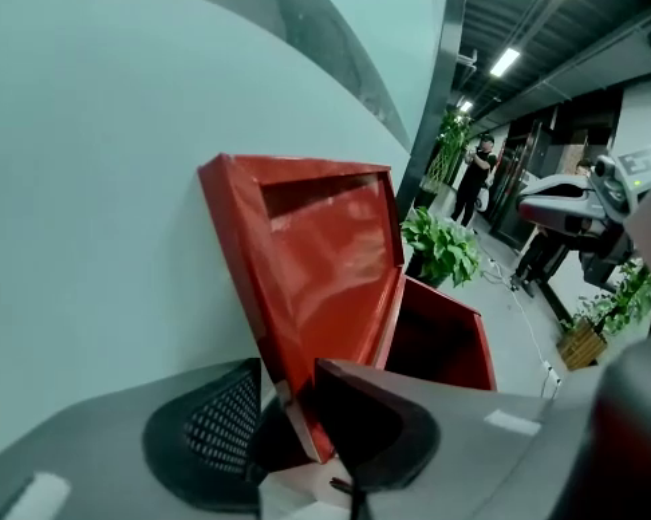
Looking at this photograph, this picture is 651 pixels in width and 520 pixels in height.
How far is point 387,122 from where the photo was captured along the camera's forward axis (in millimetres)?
306

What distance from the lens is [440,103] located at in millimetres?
958

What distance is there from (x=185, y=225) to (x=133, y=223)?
19 mm

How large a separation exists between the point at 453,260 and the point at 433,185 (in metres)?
3.355

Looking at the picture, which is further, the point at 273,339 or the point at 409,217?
the point at 409,217

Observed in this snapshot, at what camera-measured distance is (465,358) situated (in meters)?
0.295

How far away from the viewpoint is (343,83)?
0.125 meters

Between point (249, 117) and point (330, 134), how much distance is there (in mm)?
90

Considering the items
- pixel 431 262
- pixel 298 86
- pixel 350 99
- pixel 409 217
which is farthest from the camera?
pixel 409 217

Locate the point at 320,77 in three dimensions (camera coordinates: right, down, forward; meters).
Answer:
(0.001, -0.110, 0.098)

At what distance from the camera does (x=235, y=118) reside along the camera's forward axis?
61 millimetres

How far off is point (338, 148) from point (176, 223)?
0.152 meters

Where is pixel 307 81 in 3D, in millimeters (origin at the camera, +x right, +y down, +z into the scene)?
(-6, -98, 90)

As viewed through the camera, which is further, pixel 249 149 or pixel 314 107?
pixel 314 107

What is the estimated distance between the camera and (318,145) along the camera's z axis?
0.426ft

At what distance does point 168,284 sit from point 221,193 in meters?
0.038

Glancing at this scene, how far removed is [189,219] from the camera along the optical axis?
0.194ft

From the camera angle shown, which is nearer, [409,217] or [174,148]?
[174,148]

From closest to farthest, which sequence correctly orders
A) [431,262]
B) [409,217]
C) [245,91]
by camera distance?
[245,91] → [431,262] → [409,217]

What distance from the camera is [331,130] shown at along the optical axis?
140 millimetres

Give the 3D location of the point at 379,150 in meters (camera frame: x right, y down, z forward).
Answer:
(0.100, -0.191, 0.334)

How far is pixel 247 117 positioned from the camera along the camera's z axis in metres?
0.066

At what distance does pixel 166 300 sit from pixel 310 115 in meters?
0.123
